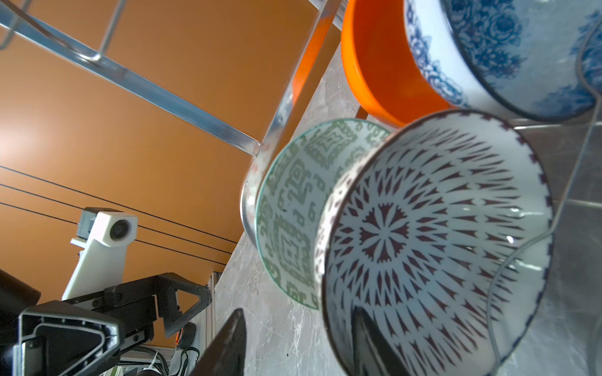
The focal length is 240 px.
(1) I want the one farther from the camera, the orange bowl near (x=374, y=64) or the spot at pixel (x=496, y=268).
Solution: The orange bowl near (x=374, y=64) is farther.
(2) Give me the range from the camera to the spot at pixel (x=542, y=366).
Solution: It's 13.1 centimeters away.
(3) What is the depth value of the spot at pixel (x=106, y=290)?
Solution: The spot at pixel (x=106, y=290) sits about 24.4 centimeters away.
(4) Okay, the spot at pixel (x=182, y=145) versus the spot at pixel (x=290, y=195): which one's closer to the camera?
Solution: Pretty sure it's the spot at pixel (x=290, y=195).
(5) Which one is closer to the lens, the spot at pixel (x=218, y=352) or the spot at pixel (x=85, y=180), in this image?
Solution: The spot at pixel (x=218, y=352) is closer.
